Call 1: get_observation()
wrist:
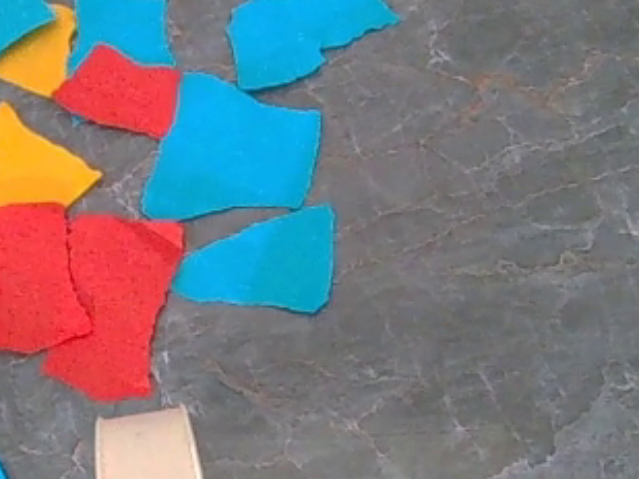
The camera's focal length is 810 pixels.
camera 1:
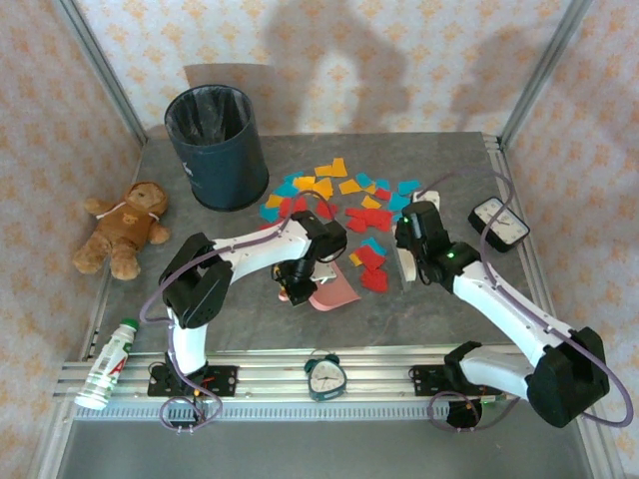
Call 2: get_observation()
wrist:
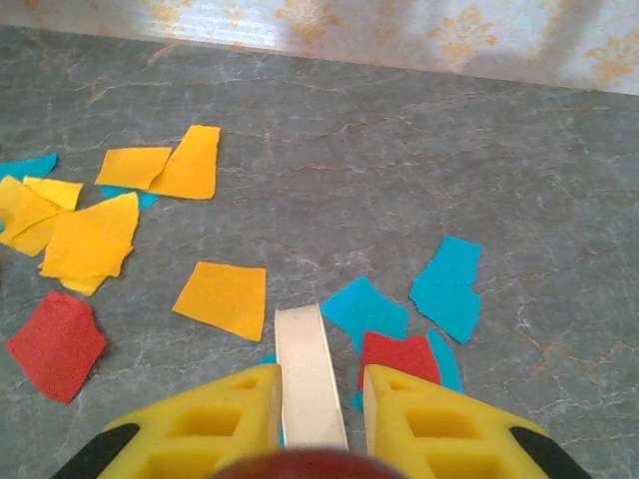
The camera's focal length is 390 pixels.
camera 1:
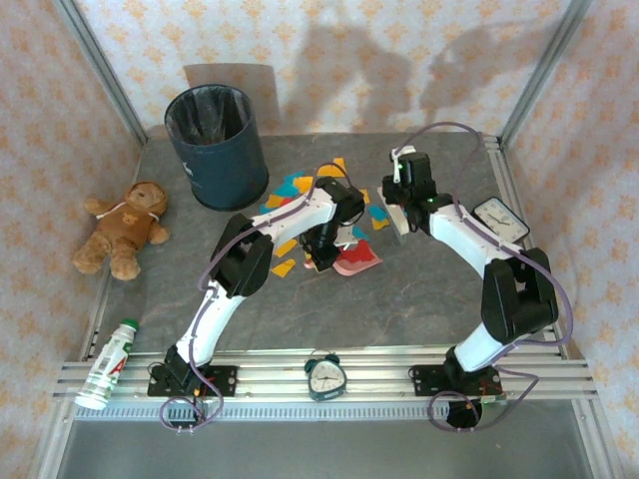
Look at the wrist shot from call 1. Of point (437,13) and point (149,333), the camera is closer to point (149,333).
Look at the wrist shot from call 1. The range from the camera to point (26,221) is 29 centimeters.
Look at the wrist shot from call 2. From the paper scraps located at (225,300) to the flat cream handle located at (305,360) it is 12 centimeters.
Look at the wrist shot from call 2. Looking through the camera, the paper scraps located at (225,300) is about 27 centimeters away.
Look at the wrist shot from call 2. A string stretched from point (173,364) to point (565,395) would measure 25 centimeters.
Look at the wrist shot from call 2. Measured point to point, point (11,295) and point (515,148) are 41 centimeters apart.
